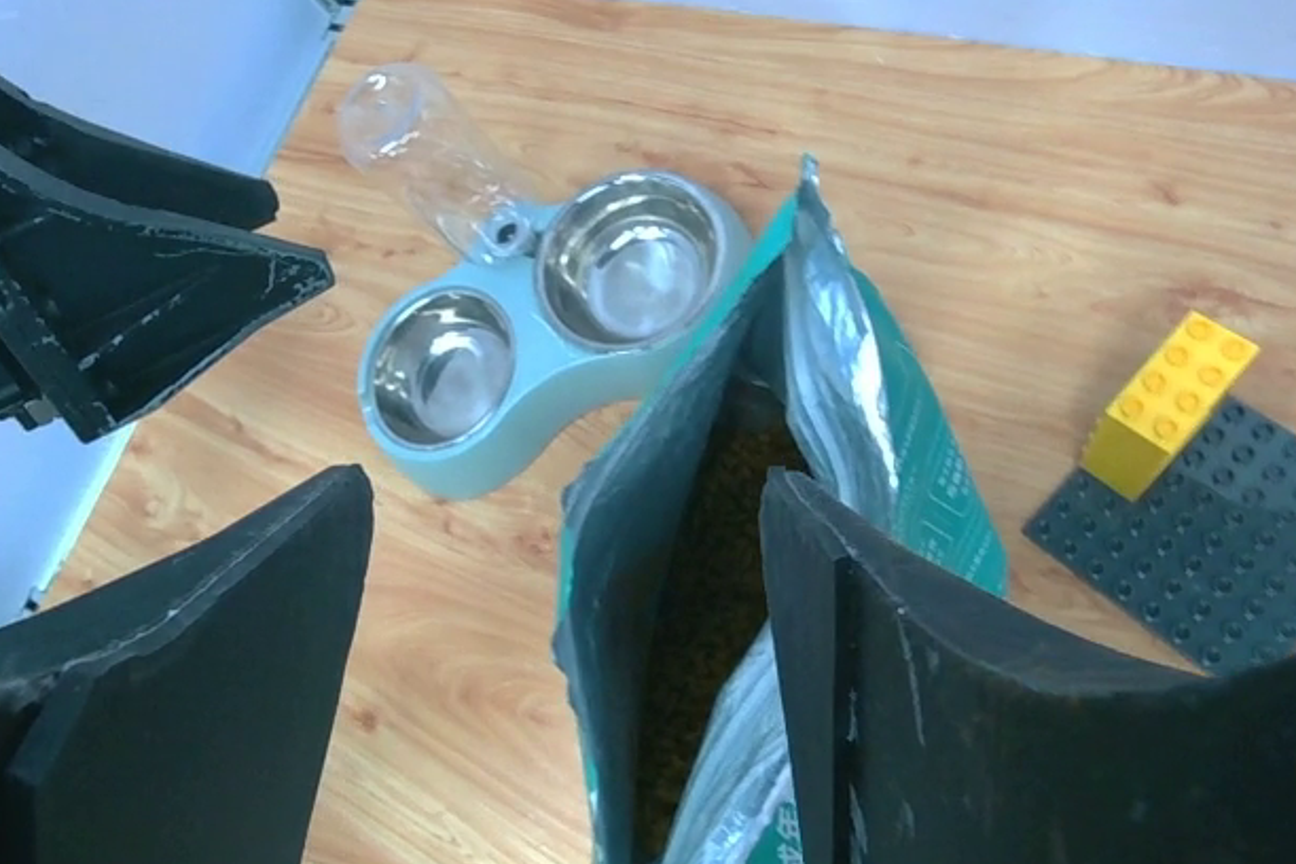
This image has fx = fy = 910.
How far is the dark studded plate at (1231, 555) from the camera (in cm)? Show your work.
Real span ≈ 12.7 cm
Edges: (1143, 621), (1287, 430)
Span in pixels = √((1287 − 1143)² + (621 − 430)²) = 239 px
Distance from the camera = focal length × real span ÷ span in pixels = 910 × 12.7 ÷ 239 = 48.4 cm
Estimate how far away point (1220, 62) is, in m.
0.549
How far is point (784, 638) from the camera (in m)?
0.126
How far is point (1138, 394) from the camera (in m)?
0.416
